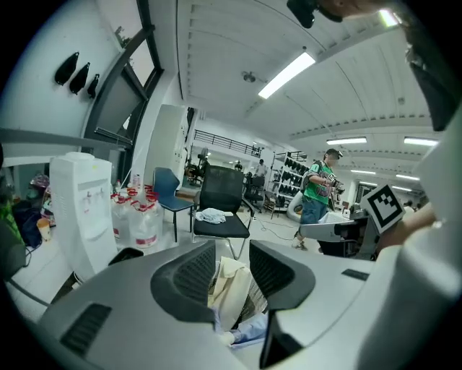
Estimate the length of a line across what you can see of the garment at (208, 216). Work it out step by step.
Physical span: about 27.0 cm
Endpoints: (195, 216), (224, 216)
Span in pixels = 224 - 195 = 29 px
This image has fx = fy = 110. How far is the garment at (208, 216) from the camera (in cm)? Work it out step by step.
Depth = focal length * physical span / span in pixels = 110 * 27.0 / 29 = 102.4 cm
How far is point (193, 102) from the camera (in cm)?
258.7
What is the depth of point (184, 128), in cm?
186.4
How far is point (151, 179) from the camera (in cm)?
151.0
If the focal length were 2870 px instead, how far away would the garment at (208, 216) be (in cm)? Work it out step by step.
Depth = focal length * physical span / span in pixels = 2870 * 27.0 / 29 = 2672.1 cm
